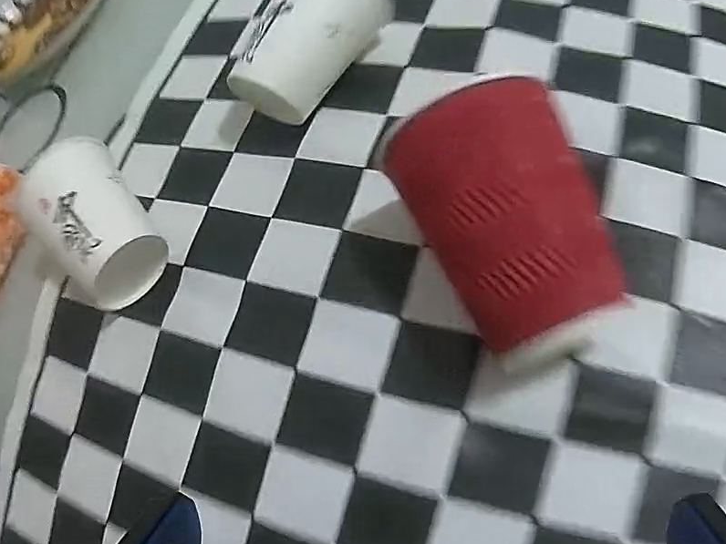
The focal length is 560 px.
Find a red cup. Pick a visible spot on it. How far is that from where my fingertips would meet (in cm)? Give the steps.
Where the fingertips would meet: at (437, 491), depth ≈ 12.9 cm
Red cup: at (494, 188), depth ≈ 21.1 cm
Forward = object depth - fingertip depth = 21.1 - 12.9 = 8.2 cm
Right of the fingertips ≈ 2.3 cm
Down from the fingertips ≈ -9.4 cm
Total distance = sqrt(forward^2 + right^2 + down^2) = sqrt(8.2^2 + 2.3^2 + (-9.4)^2) = 12.7 cm
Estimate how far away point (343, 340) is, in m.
0.28
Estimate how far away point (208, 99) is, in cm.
33.9
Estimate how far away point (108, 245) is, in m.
0.26
